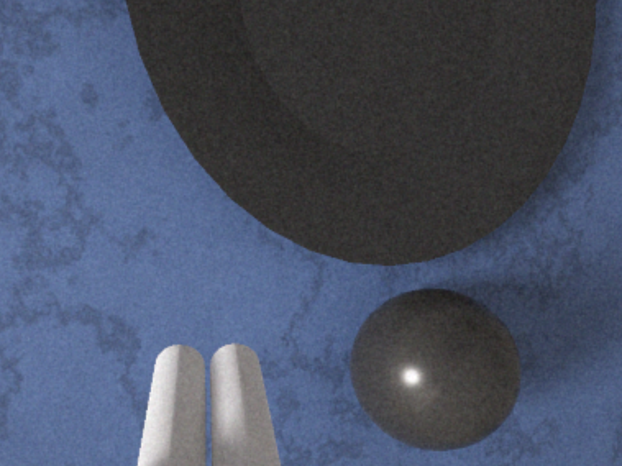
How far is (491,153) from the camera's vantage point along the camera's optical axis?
0.289 metres

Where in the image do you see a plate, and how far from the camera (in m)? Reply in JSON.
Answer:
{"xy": [366, 56], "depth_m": 0.263}

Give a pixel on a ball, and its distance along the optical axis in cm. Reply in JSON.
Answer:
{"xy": [435, 370], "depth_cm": 21.3}

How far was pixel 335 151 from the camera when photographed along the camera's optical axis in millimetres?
254

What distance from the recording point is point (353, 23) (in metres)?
0.260

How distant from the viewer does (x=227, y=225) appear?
0.236 meters

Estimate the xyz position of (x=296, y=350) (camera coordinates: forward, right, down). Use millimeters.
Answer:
(252, -7, 52)

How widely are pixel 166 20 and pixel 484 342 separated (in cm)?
16.3

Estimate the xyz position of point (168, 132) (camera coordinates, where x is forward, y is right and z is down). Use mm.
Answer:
(223, -56, -39)

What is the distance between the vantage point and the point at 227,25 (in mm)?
228

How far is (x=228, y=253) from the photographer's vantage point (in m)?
0.236

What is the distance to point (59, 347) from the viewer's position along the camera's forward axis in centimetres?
20.2

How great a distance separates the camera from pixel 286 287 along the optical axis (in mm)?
249
